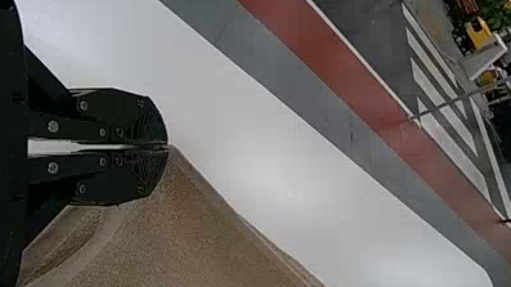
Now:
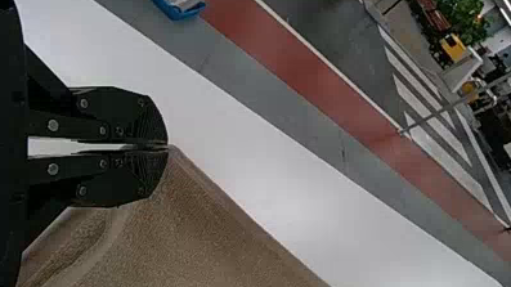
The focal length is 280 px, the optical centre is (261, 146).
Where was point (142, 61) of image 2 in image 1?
[187, 52]
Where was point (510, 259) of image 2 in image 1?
[501, 250]
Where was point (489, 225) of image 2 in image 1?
[485, 216]
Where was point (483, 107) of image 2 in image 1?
[499, 98]
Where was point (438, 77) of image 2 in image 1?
[457, 64]
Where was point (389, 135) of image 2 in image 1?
[399, 121]
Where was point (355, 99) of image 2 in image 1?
[369, 82]
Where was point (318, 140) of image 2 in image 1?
[328, 121]
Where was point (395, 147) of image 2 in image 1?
[404, 133]
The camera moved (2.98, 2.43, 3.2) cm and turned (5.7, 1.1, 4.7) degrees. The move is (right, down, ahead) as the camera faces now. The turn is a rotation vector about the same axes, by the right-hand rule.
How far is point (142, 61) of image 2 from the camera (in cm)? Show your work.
Match in image 1: (187, 52)
Lens distortion: small
Corrected for the turn = (187, 52) rotated by (-5.7, -1.1, -4.7) degrees = (177, 88)
Disparity in x = 177 - 142 = 35 px
Pixels from centre = 177 - 261 = -84 px
Depth = (focal length · move right - pixels from centre · move ahead) / disparity = (280 · 2.98 - (-84) · 3.2) / 35 = (834.4 - (-268.8)) / 35 = 1103.2 / 35 = 31.5 cm
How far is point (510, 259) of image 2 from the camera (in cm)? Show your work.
Match in image 1: (501, 250)
Lens distortion: small
Corrected for the turn = (501, 250) rotated by (-5.7, -1.1, -4.7) degrees = (510, 260)
Disparity in y = 260 - 259 = 1 px, too small to triangulate
Depth ≈ 368.4 cm
